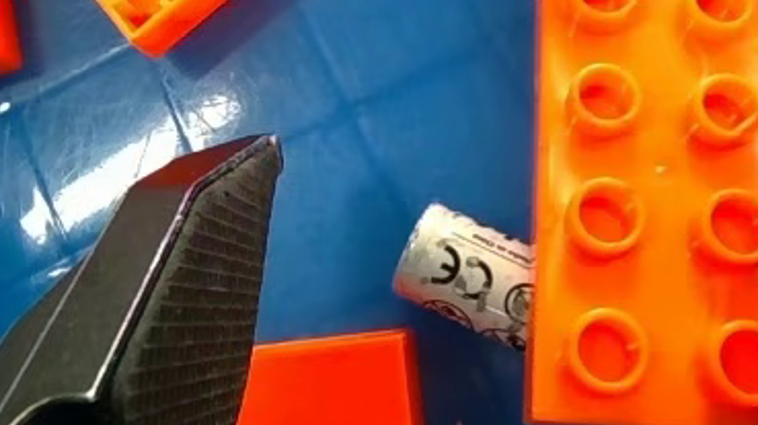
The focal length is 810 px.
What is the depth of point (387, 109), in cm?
12.9
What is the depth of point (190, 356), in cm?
7.0
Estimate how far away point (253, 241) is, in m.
0.09
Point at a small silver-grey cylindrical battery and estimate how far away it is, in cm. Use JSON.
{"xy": [461, 267], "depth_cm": 11.2}
